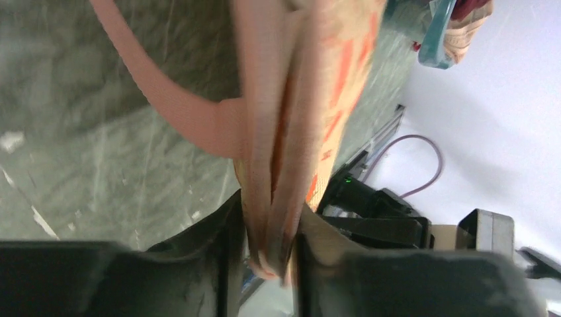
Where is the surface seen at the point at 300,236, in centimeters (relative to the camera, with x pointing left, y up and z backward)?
(-0.6, -2.3, -8.7)

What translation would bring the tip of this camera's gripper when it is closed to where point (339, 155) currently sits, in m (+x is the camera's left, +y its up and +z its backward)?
(-0.103, 0.025, -0.315)

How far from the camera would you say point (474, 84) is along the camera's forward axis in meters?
0.543

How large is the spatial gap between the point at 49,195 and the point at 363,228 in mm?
220

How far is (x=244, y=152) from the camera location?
9.6 centimetres

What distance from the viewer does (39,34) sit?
110mm

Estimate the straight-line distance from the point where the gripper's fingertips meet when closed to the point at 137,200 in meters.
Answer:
0.095

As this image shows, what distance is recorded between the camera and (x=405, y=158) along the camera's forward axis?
73.1cm

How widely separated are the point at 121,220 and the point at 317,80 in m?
0.165

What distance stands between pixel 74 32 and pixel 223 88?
0.094 meters

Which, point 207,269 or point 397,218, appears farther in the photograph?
point 397,218

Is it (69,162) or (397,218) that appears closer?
(69,162)

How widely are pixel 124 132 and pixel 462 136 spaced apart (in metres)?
0.657

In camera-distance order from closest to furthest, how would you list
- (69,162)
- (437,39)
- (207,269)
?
(207,269), (69,162), (437,39)

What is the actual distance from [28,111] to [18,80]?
0.044ft

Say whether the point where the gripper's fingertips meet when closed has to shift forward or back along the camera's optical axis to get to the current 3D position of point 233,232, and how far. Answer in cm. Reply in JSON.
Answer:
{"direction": "back", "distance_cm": 4.8}

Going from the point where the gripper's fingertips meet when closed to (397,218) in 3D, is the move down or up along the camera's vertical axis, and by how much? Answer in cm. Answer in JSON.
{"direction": "down", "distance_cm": 3.3}

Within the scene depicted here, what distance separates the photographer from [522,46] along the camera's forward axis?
47.2 cm

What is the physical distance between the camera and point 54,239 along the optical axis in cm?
15.4

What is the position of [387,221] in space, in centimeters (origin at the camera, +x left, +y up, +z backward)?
(-9.2, -5.3, -24.4)

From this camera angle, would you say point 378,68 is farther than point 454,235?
Yes

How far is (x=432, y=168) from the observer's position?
692 mm

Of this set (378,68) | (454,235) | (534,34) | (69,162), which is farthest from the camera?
(534,34)

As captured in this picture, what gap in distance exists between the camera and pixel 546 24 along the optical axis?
441 mm

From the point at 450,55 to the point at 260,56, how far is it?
378 mm

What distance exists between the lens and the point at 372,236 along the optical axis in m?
0.242

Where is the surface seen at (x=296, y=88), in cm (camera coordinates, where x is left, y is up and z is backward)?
(-0.5, 2.1, -8.4)
